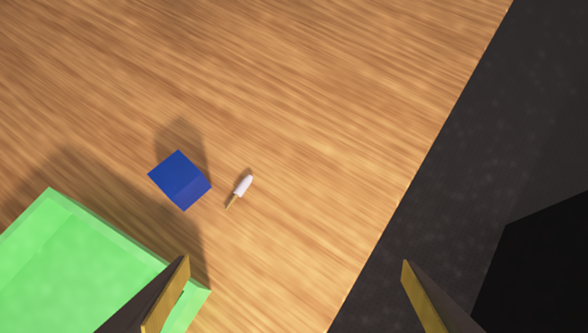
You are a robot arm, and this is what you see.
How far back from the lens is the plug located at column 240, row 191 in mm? That's 278 millimeters.
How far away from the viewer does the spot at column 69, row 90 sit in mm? Looks like 343 millimeters.
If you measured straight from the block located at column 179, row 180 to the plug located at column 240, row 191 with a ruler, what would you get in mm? They're about 54 millimeters apart.
